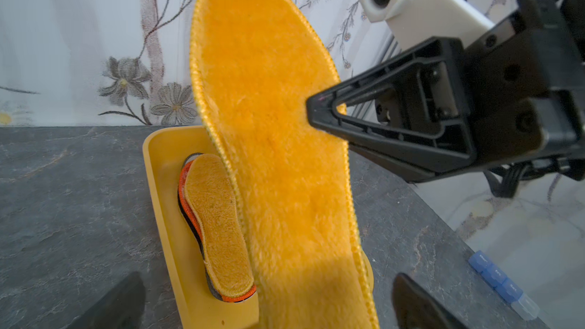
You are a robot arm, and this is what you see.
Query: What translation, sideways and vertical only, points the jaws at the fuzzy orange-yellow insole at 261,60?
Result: Left: 0.005 metres, then up: 0.071 metres
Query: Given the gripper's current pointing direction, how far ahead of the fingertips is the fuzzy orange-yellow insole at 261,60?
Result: Approx. 0.077 metres
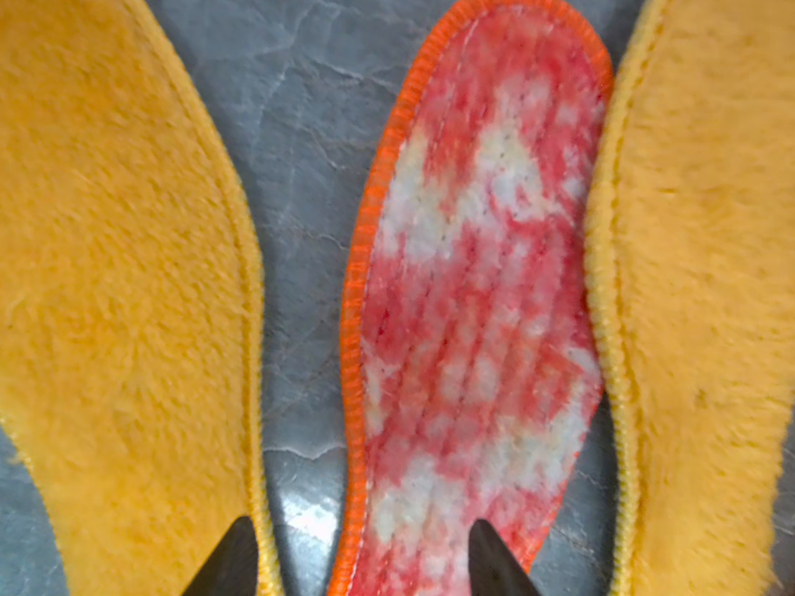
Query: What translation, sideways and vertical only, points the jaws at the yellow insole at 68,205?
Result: Left: 0.069 metres, then up: 0.063 metres
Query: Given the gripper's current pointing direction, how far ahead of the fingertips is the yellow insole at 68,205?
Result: Approx. 0.034 metres
